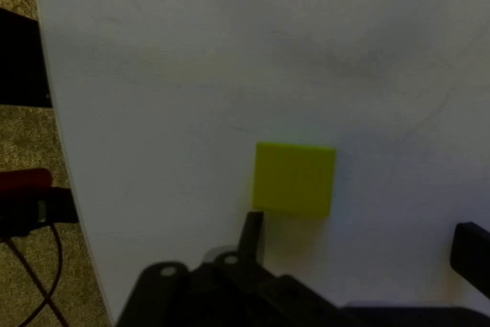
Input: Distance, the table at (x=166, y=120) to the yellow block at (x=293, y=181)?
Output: 0.066 metres
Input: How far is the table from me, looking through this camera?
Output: 0.160 metres
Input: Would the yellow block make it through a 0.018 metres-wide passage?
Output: No
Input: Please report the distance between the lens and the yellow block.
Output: 0.143 metres
